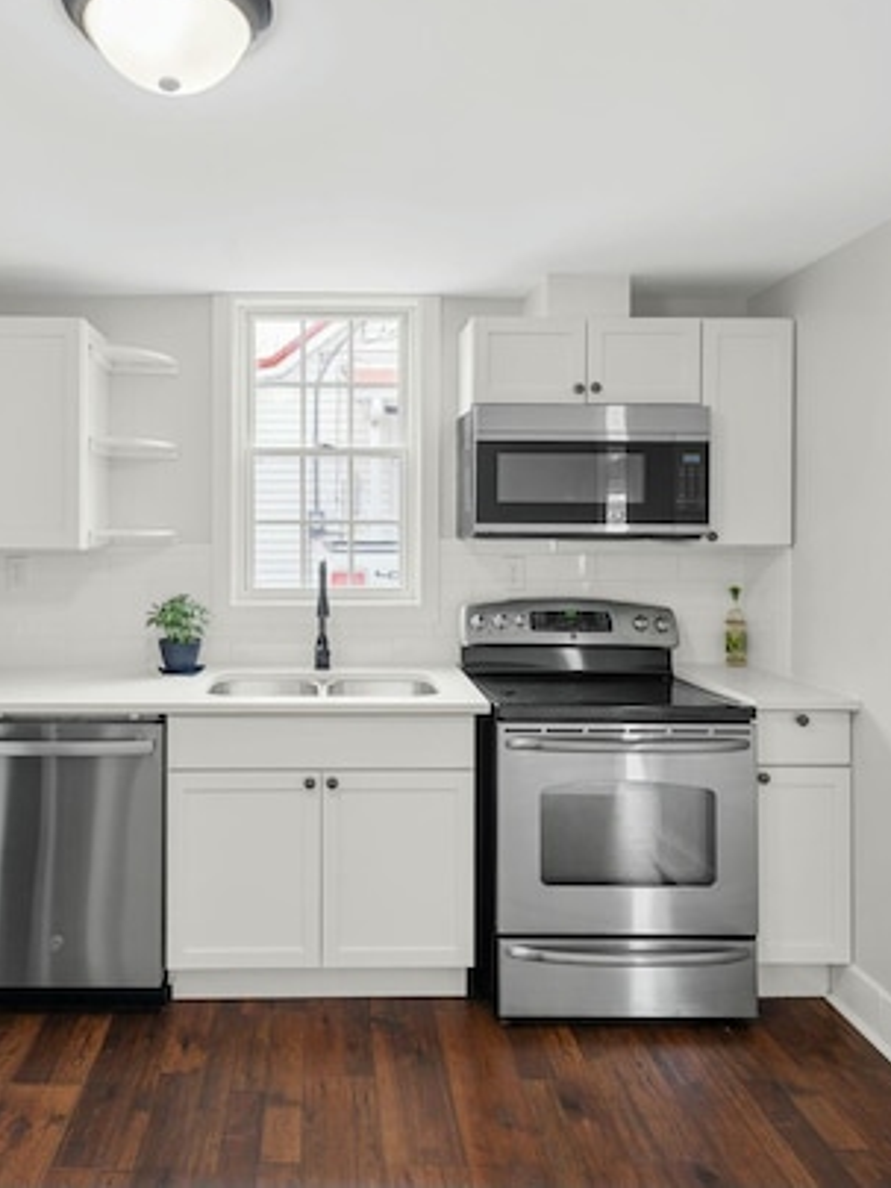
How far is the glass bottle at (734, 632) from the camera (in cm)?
339.5
